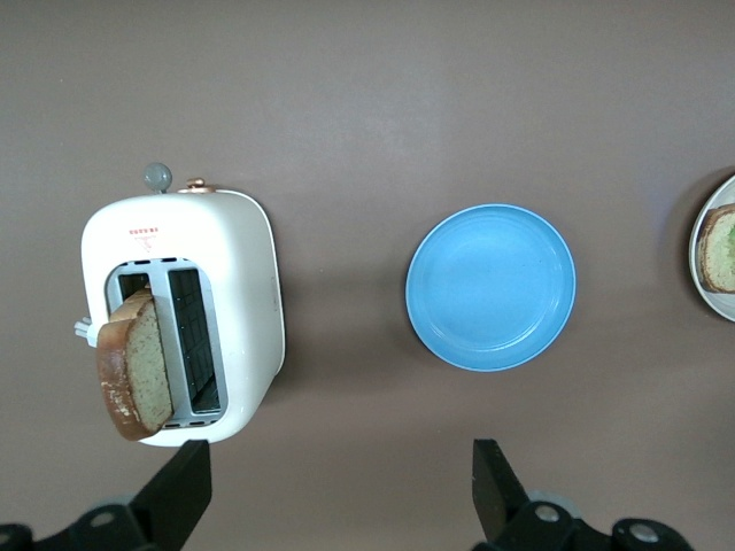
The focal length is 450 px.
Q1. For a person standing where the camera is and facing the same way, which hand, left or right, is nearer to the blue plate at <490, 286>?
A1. Right

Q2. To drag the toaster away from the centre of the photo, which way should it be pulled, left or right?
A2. Left

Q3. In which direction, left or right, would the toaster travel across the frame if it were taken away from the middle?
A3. Left

